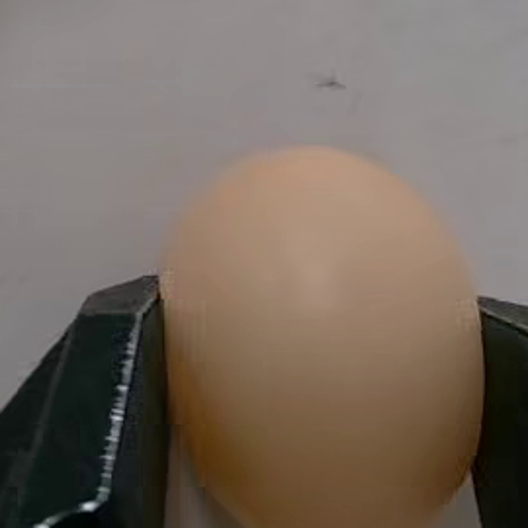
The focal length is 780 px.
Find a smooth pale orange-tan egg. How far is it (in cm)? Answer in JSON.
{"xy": [327, 374], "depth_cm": 7.7}
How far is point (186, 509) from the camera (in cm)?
9.3
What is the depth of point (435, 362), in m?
0.08
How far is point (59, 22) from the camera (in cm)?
11.8
